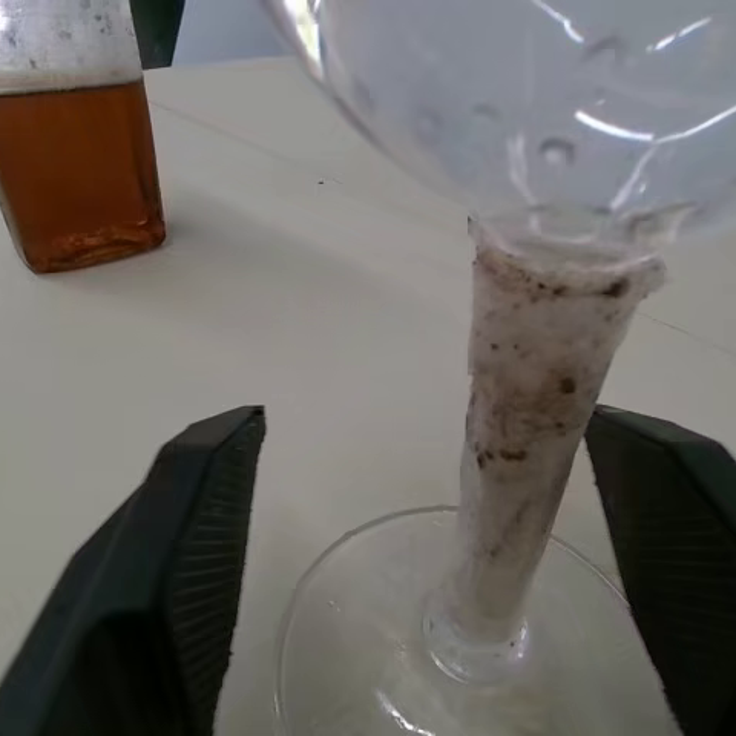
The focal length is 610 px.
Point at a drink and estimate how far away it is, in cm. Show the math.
Pixel: (68, 154)
Edge pixels: (53, 89), (78, 266)
Size in pixels = sqrt((78 - 53)^2 + (266 - 89)^2) = 179 px
True size ≈ 6.1 cm
Depth = focal length * true size / size in pixels = 610 * 6.1 / 179 = 20.8 cm
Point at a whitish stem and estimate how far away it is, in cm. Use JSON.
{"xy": [551, 315], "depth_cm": 6.1}
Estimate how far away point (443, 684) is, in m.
0.10
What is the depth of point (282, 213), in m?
0.28
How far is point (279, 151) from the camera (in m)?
0.36
